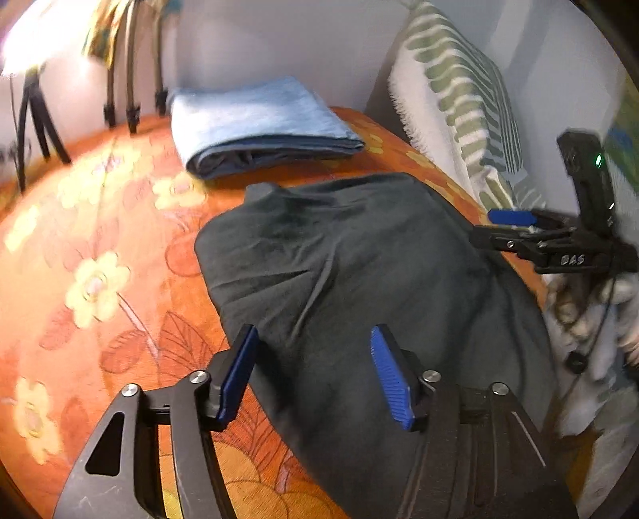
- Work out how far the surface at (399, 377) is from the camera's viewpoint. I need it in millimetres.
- Maybe 74 millimetres.
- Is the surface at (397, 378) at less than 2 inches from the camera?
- No.
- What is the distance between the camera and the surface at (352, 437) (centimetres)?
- I'd say 10.2 centimetres.
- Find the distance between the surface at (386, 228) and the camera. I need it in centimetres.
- Around 18.7 centimetres.
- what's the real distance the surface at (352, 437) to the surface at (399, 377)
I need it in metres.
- That's roughly 0.058 metres.
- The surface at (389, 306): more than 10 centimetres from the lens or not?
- Yes.
